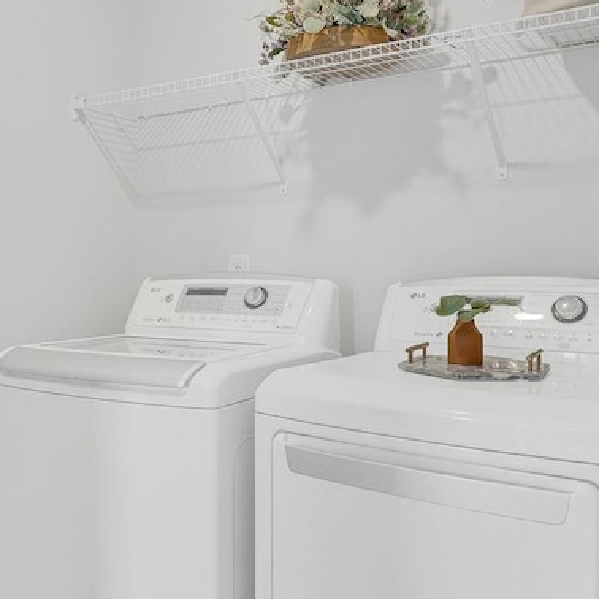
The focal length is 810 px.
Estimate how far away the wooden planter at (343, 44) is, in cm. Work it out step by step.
Edge pixels: (284, 49), (385, 31)
Real size ≈ 24.7 cm
Apparent size = √((385 - 284)² + (49 - 31)²) = 103 px
Depth = focal length · real size / apparent size = 810 · 24.7 / 103 = 194.2 cm
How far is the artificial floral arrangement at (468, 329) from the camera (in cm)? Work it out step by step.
Edge pixels: (434, 305), (519, 305)
Real size ≈ 16.8 cm
Apparent size = 519 - 434 = 85 px
Depth = focal length · real size / apparent size = 810 · 16.8 / 85 = 160.1 cm
